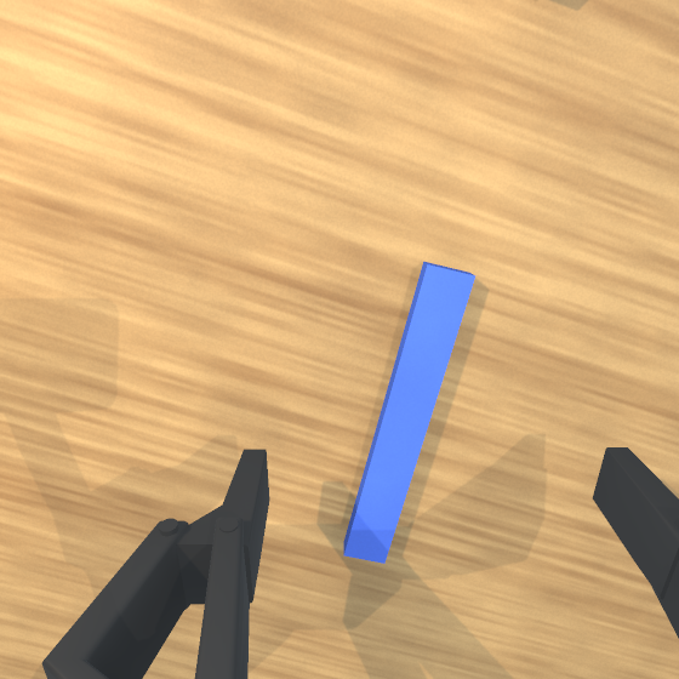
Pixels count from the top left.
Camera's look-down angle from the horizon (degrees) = 73
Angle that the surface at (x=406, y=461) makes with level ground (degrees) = 0
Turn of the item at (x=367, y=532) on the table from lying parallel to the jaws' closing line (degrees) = 77
